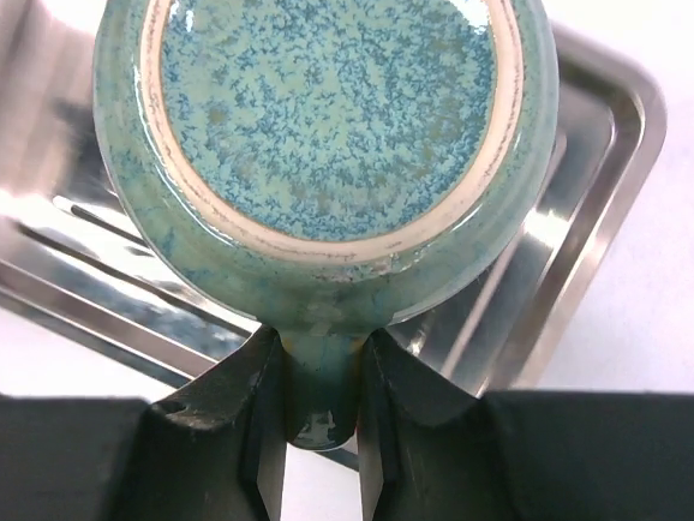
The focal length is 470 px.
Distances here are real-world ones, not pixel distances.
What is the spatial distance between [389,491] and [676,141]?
10.33 inches

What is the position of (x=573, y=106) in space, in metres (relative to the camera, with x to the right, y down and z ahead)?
(0.118, -0.081, 0.248)

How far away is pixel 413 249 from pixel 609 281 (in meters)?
0.222

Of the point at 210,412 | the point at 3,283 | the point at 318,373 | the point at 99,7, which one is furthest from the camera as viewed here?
the point at 3,283

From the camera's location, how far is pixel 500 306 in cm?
26.3

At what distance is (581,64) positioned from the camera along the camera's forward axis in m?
0.240

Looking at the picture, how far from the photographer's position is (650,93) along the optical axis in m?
0.242

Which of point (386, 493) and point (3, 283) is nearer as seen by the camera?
point (386, 493)

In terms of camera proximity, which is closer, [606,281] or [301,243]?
[301,243]

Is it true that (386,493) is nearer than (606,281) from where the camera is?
Yes

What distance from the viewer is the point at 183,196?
3.04 inches

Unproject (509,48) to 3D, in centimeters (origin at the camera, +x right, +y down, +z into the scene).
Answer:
(2.8, -3.6, 8.1)

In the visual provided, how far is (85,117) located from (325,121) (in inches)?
9.03

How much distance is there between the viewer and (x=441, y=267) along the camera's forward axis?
0.086 meters

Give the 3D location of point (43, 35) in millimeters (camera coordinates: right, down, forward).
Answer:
(-163, -121, 246)

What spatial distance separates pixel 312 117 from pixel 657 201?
24.8cm

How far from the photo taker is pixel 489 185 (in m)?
0.084

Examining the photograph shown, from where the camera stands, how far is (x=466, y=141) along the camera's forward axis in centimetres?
8.2

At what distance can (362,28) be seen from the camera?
0.254 feet

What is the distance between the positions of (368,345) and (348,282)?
0.032 meters

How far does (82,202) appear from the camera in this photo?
0.258m

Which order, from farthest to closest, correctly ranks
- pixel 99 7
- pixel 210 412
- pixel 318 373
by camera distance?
pixel 99 7 > pixel 318 373 > pixel 210 412

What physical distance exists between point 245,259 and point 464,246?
3.9cm
